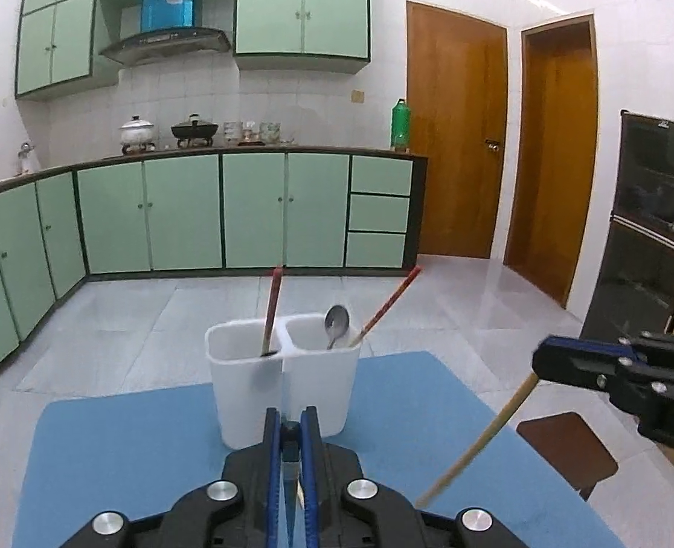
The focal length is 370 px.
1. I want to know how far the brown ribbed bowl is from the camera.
I'd need a view that shows the brown ribbed bowl, and this one doesn't.
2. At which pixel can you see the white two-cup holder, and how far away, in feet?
(282, 388), 1.1 feet
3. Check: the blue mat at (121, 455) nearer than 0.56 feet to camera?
No.
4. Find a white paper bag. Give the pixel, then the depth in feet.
This photo doesn't show any white paper bag.
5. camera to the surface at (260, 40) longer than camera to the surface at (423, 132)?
No.
